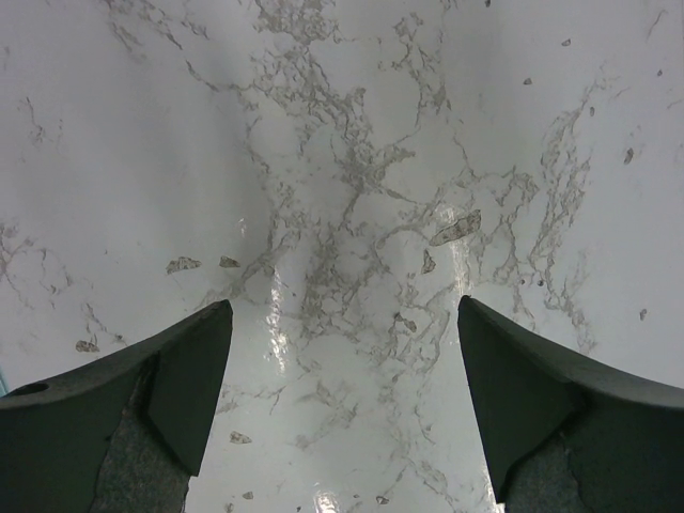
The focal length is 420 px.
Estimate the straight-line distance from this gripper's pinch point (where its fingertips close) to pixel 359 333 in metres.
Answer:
0.056

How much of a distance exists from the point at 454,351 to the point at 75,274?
0.595ft

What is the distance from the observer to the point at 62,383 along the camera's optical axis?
7.7 centimetres

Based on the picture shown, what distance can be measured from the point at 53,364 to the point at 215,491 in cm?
10.1

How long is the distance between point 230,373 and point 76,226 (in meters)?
0.097

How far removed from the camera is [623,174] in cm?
19.3

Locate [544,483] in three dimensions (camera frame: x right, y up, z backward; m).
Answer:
(0.040, -0.046, -0.084)

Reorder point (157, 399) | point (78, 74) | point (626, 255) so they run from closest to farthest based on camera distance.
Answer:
point (157, 399)
point (78, 74)
point (626, 255)

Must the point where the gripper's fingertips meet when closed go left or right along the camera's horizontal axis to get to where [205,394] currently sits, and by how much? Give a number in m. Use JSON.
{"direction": "left", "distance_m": 0.040}

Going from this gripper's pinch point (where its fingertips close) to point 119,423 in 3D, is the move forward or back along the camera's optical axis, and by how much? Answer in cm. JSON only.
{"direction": "back", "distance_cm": 7.3}

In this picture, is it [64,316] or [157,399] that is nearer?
[157,399]

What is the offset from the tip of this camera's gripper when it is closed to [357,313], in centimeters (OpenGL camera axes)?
(0.6, -0.8, -5.0)

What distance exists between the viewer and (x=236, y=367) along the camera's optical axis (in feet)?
0.661

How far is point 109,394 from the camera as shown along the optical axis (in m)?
0.073

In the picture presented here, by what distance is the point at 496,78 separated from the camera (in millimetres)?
182

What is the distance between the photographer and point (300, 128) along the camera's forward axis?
0.596 feet

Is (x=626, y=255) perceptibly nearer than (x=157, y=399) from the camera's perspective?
No

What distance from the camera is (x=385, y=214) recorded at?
0.626 ft

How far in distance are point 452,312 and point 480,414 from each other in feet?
0.259

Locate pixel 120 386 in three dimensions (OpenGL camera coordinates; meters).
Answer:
(-0.042, -0.024, -0.077)

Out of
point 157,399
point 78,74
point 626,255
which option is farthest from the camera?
point 626,255

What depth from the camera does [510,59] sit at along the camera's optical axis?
0.180 m

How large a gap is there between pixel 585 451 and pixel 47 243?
21.3 centimetres

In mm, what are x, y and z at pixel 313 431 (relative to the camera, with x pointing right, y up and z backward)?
(-17, -87, -210)

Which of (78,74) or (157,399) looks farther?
(78,74)

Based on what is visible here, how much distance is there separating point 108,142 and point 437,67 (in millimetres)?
145

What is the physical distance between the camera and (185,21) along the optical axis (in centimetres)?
17.1
